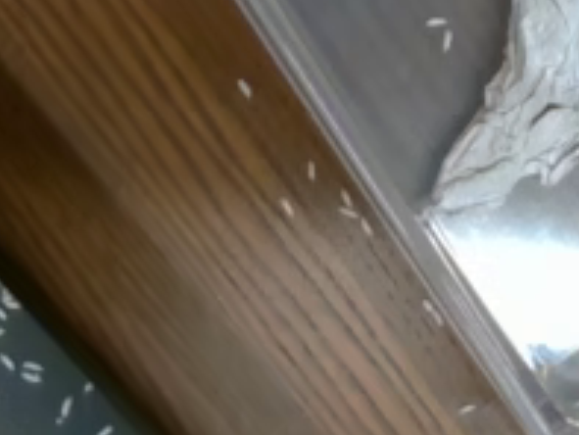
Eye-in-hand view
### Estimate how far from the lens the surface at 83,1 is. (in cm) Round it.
Roughly 31 cm from the viewpoint.

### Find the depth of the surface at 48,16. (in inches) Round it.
Somewhere near 12 in.

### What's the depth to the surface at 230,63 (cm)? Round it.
The depth is 32 cm.

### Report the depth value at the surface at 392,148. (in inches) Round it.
Roughly 12 in.

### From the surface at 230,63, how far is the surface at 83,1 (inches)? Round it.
Around 2 in, point to point.

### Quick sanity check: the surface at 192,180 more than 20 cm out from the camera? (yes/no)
yes

